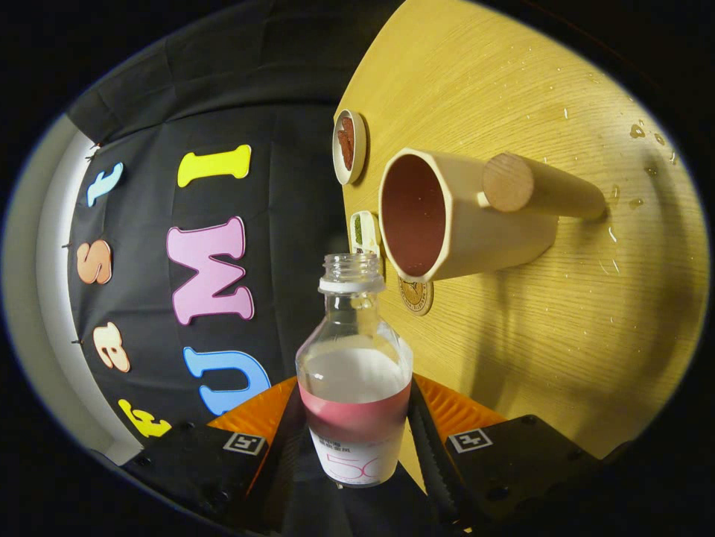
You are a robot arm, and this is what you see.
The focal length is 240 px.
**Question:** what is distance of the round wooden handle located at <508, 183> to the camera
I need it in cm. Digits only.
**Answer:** 7.0

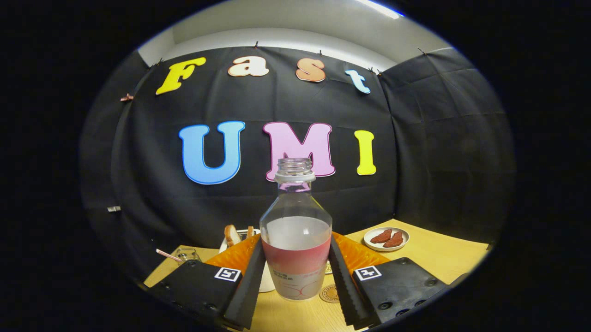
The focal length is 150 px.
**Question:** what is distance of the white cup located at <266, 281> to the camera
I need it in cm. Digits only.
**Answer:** 26.9

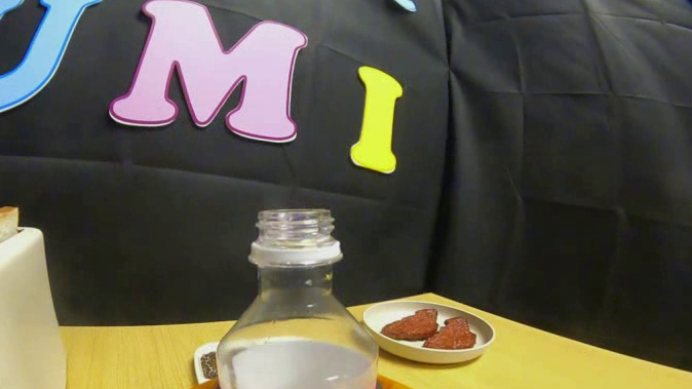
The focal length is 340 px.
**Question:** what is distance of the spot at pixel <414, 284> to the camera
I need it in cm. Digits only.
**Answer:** 96.3

